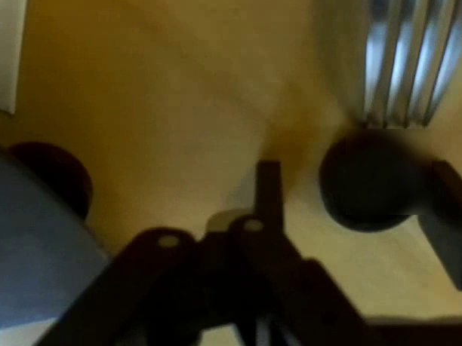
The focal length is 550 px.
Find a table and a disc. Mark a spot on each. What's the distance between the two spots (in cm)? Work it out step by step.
Table: pixel (177, 42), depth ≈ 14.8 cm
Disc: pixel (365, 187), depth ≈ 15.9 cm
Gap in the image plane ≈ 6.6 cm
Depth gap = 15.9 - 14.8 = 1.1 cm
Total distance = sqrt(gap in the image plane^2 + depth gap^2) = sqrt(6.6^2 + 1.1^2) = 6.7 cm
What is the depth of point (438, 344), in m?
0.092
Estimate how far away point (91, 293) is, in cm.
10.3
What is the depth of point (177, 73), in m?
0.152
